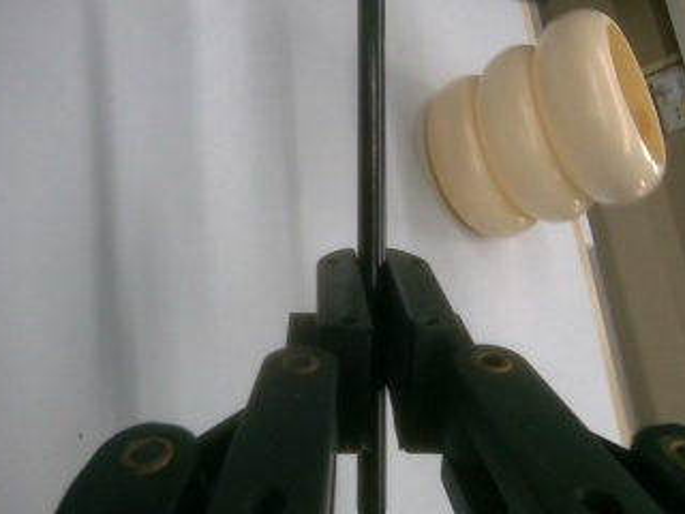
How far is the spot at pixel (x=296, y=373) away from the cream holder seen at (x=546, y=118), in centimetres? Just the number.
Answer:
20.5
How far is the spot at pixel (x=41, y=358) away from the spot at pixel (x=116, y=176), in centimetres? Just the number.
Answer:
5.6
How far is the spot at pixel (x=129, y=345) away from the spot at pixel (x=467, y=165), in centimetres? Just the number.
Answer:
19.0
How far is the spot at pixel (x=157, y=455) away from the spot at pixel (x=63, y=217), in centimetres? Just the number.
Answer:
9.7
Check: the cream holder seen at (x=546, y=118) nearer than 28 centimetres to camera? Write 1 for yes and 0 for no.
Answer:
1
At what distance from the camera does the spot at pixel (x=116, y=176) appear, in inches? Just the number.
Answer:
5.4
